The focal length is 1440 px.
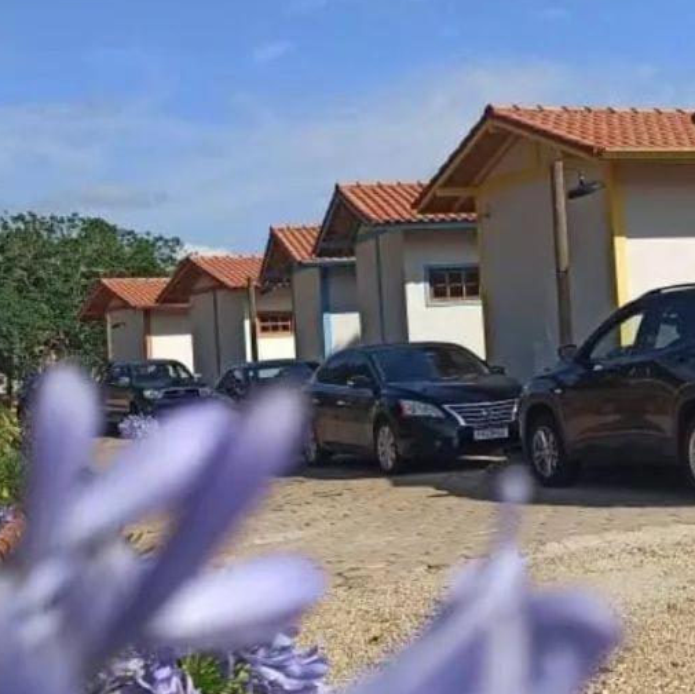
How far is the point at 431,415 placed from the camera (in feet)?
47.8

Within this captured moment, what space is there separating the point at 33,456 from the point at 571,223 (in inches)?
703

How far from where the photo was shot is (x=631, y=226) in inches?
673

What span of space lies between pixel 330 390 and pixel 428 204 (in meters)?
6.36

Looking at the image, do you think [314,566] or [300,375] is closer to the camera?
[314,566]

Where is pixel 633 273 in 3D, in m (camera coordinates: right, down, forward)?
(3.44, -0.88, 17.09)

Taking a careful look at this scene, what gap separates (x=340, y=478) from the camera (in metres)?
14.8

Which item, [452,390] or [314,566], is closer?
[314,566]

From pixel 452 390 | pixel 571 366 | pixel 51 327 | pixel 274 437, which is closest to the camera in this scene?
pixel 274 437

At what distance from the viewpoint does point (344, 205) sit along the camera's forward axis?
24.4 m

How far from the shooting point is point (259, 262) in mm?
34451

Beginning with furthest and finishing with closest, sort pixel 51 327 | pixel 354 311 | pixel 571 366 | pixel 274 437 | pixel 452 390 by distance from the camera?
pixel 51 327 → pixel 354 311 → pixel 452 390 → pixel 571 366 → pixel 274 437

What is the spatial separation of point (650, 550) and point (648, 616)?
6.03 feet

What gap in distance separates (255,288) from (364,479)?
58.6ft

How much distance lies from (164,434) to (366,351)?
15467 mm

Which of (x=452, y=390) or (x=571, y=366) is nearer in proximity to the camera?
(x=571, y=366)

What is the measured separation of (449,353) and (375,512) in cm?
503

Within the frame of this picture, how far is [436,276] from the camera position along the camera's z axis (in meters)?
23.0

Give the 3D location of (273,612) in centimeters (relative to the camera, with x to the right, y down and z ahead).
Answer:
(-2, 9, 47)

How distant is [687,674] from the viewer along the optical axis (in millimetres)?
5251

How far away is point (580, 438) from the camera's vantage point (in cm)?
1182

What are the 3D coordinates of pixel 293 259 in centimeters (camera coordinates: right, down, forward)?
(-102, -169, 2809)

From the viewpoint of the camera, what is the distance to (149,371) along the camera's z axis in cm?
2920
